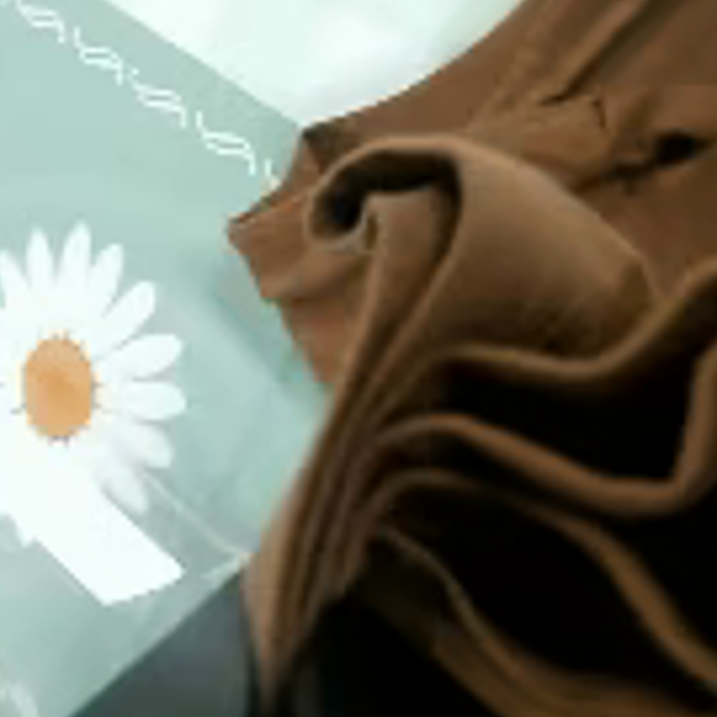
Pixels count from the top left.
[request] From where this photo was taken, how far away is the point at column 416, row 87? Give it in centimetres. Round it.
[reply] 35 cm
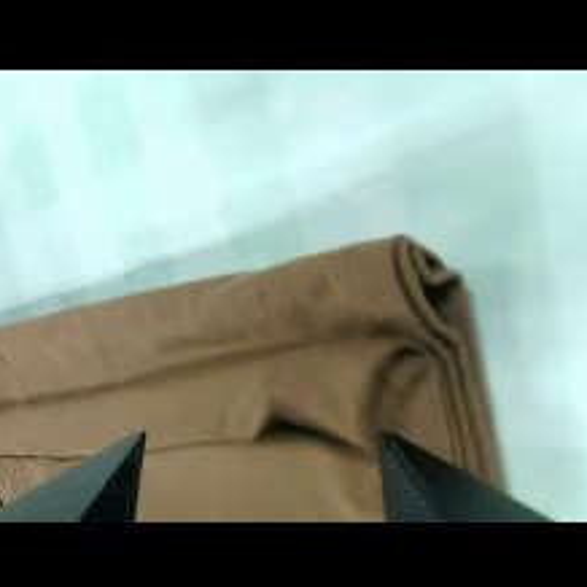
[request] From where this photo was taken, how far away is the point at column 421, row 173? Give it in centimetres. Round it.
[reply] 18 cm
